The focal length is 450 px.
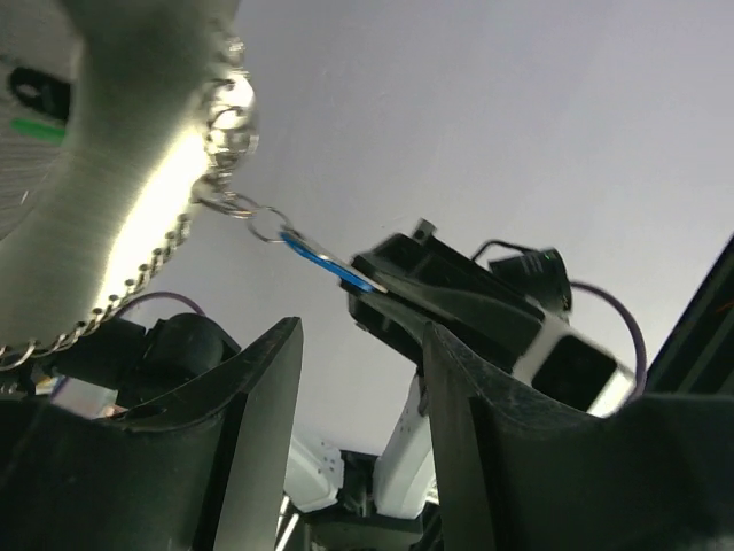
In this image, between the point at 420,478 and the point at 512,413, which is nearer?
the point at 512,413

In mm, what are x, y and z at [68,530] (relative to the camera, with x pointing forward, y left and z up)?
(39, 27, -22)

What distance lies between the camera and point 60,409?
3.8 centimetres

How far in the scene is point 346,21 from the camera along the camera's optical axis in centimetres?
62.8

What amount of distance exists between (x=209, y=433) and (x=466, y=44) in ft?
2.353

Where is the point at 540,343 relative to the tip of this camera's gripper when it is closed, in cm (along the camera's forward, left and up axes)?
(10.3, -10.0, -2.0)

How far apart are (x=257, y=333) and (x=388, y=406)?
0.896 ft

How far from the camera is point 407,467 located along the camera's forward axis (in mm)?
455

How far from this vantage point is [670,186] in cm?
75.3

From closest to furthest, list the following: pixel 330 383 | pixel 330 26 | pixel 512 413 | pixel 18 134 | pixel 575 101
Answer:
pixel 512 413 → pixel 18 134 → pixel 330 26 → pixel 575 101 → pixel 330 383

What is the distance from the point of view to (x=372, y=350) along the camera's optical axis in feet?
2.576

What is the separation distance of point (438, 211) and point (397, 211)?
0.222ft

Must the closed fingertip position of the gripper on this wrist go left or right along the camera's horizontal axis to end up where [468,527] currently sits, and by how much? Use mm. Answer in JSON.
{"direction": "right", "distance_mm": 22}

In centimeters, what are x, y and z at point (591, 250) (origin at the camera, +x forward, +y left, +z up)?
(77.6, -38.9, 4.6)

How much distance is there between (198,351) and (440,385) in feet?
1.095

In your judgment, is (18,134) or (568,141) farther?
(568,141)

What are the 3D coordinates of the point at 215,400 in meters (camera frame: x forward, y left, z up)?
(0.080, 0.027, -0.022)

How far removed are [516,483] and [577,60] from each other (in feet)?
2.559

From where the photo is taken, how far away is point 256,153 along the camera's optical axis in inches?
26.21

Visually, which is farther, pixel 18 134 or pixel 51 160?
pixel 51 160

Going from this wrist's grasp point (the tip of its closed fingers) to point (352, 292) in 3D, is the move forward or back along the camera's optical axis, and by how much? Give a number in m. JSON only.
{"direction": "forward", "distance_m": 0.053}

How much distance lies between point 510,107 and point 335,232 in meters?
0.334

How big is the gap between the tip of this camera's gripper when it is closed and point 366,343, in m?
0.638

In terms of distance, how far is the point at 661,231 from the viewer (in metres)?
0.777

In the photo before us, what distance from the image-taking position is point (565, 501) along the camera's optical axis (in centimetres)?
5.1

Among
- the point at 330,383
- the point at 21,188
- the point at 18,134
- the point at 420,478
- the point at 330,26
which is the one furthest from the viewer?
the point at 330,383

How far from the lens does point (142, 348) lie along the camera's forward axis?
396 millimetres
